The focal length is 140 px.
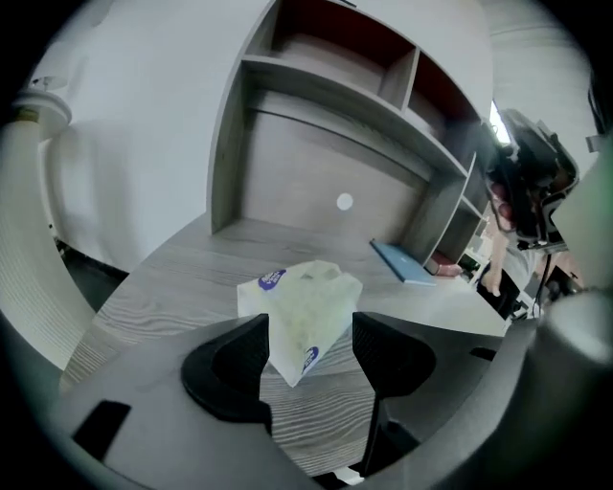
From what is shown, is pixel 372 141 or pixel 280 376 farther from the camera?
pixel 372 141

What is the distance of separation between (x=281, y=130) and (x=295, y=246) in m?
0.284

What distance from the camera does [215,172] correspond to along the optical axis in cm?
21.6

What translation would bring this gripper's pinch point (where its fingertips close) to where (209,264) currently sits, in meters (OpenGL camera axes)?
(-0.165, 0.022, -0.089)

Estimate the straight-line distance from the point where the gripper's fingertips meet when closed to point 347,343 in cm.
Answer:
8.9

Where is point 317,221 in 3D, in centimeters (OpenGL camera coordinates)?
(2.3, 7.0, -43.0)

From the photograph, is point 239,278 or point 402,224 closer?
point 239,278

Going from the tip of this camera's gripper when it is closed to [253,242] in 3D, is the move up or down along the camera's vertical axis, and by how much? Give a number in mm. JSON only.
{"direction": "up", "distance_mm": 58}

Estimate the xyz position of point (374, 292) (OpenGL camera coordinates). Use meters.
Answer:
(0.123, -0.092, -0.258)

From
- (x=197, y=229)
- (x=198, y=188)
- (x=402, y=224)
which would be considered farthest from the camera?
(x=402, y=224)

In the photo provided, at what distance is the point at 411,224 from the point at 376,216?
0.577 ft

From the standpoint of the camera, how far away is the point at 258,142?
29.7cm

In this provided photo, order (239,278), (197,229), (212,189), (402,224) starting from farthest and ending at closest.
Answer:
(402,224) > (197,229) > (212,189) > (239,278)

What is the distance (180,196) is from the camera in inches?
12.48

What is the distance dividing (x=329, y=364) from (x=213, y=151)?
0.345 metres

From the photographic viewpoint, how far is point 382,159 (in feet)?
1.179

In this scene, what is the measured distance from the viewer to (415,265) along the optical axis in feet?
1.343

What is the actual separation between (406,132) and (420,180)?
229mm

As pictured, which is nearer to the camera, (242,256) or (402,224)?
(242,256)

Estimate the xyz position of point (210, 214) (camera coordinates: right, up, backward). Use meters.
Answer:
(-0.192, 0.058, -0.244)

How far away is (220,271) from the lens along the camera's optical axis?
19.5 centimetres

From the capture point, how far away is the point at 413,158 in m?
0.352

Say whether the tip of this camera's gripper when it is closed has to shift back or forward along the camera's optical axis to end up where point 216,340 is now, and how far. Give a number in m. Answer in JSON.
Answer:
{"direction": "back", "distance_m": 0.062}

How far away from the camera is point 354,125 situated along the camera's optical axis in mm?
294

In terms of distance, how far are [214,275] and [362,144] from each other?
1.454 feet

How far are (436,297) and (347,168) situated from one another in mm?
420

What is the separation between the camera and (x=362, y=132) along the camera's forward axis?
30.5 cm
